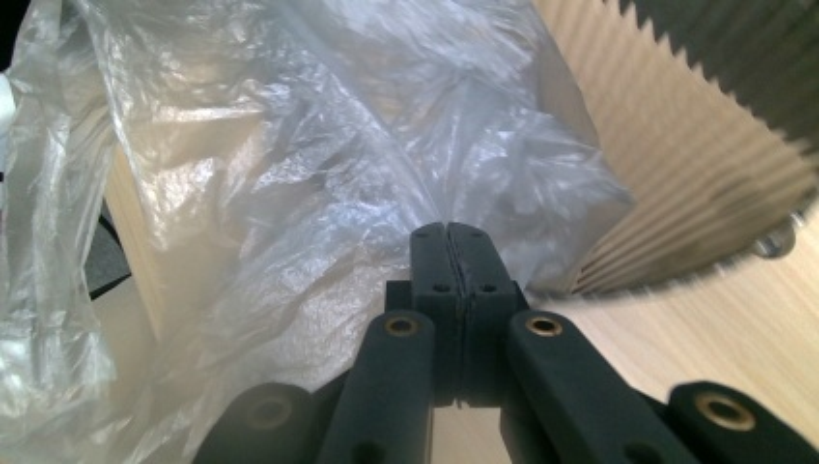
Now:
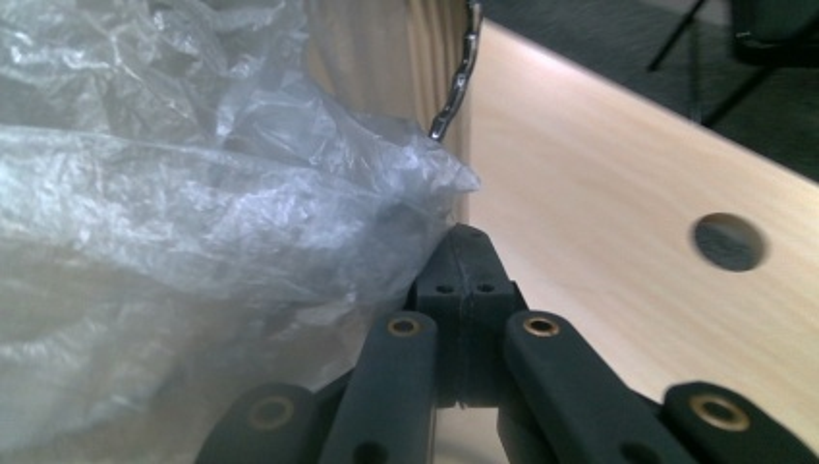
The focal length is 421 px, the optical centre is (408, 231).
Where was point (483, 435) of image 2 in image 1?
hidden
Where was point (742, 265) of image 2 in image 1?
[769, 254]
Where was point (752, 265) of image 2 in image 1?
[777, 256]
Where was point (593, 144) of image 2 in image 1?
[669, 123]
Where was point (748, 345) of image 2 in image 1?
[755, 316]
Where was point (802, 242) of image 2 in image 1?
out of view
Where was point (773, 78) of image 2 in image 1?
out of view
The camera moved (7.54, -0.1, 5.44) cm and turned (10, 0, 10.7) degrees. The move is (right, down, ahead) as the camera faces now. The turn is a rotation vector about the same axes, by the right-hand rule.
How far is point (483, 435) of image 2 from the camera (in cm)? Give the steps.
In image 1: hidden, so can't triangulate
Estimated depth ≈ 28.2 cm
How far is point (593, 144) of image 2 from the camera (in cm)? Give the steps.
In image 1: (669, 123)
Lens distortion: small
Without the rotation = (669, 123) rotated by (-10, 0, -10.7) degrees = (642, 154)
Shift in x = 642 - 593 = 49 px
Pixels from centre = 642 - 408 = 234 px
Depth = (focal length × move right - pixels from centre × move ahead) / shift = (421 × 7.54 - 234 × 5.44) / 49 = (3174.34 - 1272.96) / 49 = 1901.38 / 49 = 38.8 cm
